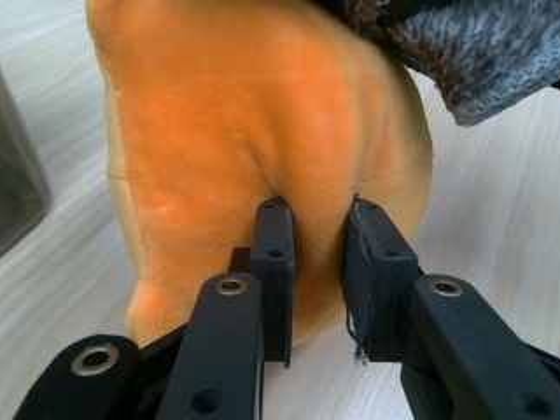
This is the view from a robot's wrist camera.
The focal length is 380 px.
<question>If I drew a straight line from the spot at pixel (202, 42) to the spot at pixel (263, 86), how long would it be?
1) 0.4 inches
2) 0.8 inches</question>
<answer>2) 0.8 inches</answer>
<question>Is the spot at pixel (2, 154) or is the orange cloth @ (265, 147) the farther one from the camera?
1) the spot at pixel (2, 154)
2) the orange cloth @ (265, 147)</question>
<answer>1) the spot at pixel (2, 154)</answer>
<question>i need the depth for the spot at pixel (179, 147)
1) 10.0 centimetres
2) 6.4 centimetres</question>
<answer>1) 10.0 centimetres</answer>
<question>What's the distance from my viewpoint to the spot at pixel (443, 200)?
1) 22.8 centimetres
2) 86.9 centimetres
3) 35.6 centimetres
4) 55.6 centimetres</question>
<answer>1) 22.8 centimetres</answer>
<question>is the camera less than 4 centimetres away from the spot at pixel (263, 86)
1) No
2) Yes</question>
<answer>1) No</answer>
